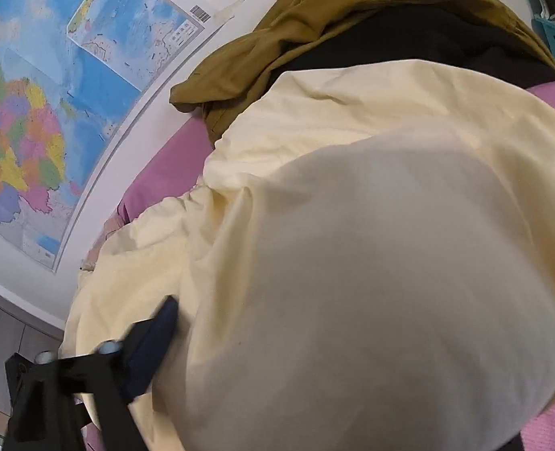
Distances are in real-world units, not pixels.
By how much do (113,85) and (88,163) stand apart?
0.17 metres

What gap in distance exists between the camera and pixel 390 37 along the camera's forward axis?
0.376ft

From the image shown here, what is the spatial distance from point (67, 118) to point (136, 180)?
183 mm

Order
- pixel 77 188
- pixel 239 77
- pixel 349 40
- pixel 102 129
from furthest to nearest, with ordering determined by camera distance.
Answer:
pixel 77 188 → pixel 102 129 → pixel 239 77 → pixel 349 40

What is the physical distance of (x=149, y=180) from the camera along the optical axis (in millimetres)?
380

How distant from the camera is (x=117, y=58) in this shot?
0.24m

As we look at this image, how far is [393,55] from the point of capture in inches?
4.61

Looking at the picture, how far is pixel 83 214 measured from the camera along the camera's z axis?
44.6cm

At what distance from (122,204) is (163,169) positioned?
144 millimetres

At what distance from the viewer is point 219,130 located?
24.1 centimetres

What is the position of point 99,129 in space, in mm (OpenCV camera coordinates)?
(-291, -163, 314)

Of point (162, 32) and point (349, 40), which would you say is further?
point (162, 32)

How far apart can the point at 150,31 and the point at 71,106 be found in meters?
0.18

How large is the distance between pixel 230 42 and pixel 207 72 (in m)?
0.06

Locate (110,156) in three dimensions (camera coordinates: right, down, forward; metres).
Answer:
(-0.292, -0.124, 0.357)

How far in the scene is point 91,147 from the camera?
33.4 centimetres

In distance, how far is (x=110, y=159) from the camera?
1.186 feet

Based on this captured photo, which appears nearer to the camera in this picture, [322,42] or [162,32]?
[322,42]

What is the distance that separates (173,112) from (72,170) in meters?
0.26

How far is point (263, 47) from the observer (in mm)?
163

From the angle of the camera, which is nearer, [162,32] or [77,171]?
[162,32]

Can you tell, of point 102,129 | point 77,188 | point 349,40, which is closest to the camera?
point 349,40

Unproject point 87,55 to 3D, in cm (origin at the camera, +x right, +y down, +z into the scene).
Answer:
(-26.9, -25.2, 21.6)
